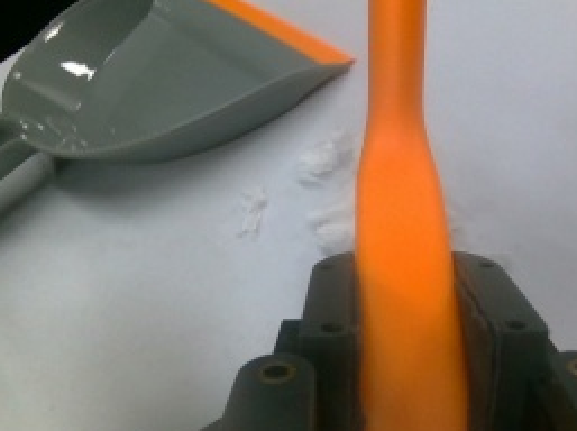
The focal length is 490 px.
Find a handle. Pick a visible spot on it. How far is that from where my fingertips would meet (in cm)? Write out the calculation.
Where the fingertips would meet: at (397, 292), depth ≈ 11.2 cm
Handle: at (405, 333), depth ≈ 8.6 cm
Forward = object depth − fingertip depth = 8.6 − 11.2 = -2.6 cm
Right of the fingertips ≈ -0.1 cm
Down from the fingertips ≈ 0.6 cm
Distance = √(forward² + right² + down²) = √((-2.6)² + (-0.1)² + 0.6²) = 2.7 cm
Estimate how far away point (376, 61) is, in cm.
9.7
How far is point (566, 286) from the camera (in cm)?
16.7
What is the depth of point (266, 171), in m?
0.233
